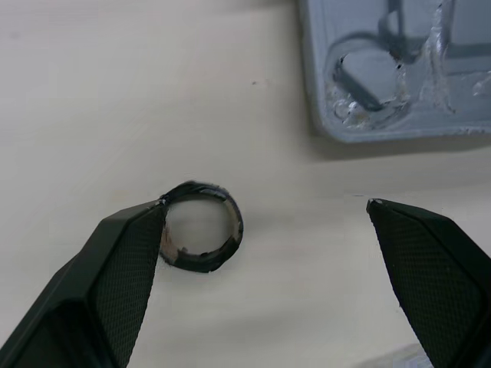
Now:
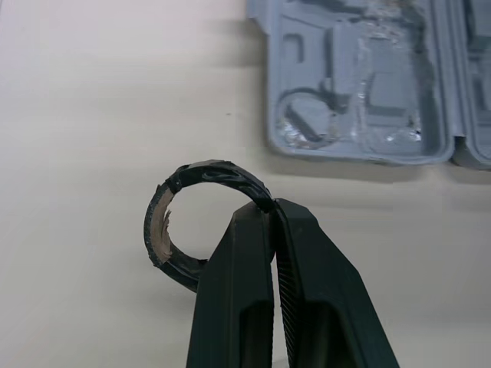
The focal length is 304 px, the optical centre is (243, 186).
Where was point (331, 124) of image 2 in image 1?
[396, 82]
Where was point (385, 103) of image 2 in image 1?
[471, 38]
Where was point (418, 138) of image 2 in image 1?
out of view
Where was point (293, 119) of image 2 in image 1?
[345, 84]
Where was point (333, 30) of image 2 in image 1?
out of view
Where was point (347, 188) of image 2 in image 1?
[416, 165]
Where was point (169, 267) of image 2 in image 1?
on the gripper
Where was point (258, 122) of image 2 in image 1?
[296, 89]
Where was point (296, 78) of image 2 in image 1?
[346, 18]
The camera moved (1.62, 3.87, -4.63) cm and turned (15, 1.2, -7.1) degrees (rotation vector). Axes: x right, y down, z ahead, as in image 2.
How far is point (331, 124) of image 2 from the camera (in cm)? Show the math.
Match in image 1: (396, 82)
Lens distortion: small
Corrected for the turn = (396, 82) rotated by (-15, -1.2, 7.1) degrees = (388, 184)
Disparity in y = 184 − 124 = 60 px
Pixels from centre = 184 − 186 = -2 px
Depth = (focal length × move down − pixels from centre × move ahead) ÷ disparity = (304 × 3.87 − (-2) × (-4.63)) ÷ 60 = (1176.48 − 9.26) ÷ 60 = 1167.22 ÷ 60 = 19.5 cm
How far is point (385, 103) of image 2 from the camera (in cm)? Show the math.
Match in image 1: (471, 38)
Lens distortion: small
Corrected for the turn = (471, 38) rotated by (-15, -1.2, 7.1) degrees = (455, 154)
Disparity in x = 455 − 385 = 70 px
Pixels from centre = 455 − 243 = 212 px
Depth = (focal length × move right − pixels from centre × move ahead) ÷ disparity = (304 × 1.62 − 212 × (-4.63)) ÷ 70 = (492.48 − (-981.56)) ÷ 70 = 1474.04 ÷ 70 = 21.1 cm
